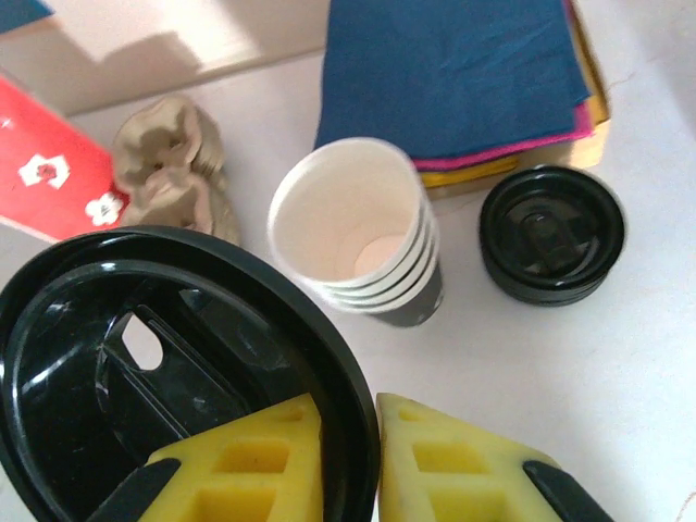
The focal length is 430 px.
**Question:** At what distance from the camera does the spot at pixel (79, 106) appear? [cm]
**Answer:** 67.7

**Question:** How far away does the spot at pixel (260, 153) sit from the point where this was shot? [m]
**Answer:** 0.489

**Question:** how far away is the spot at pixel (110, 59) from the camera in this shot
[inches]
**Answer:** 23.0

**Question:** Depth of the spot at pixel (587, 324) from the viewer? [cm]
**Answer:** 30.8

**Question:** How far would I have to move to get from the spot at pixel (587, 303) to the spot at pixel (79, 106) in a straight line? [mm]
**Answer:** 759

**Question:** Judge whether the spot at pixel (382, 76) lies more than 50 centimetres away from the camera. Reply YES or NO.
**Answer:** NO

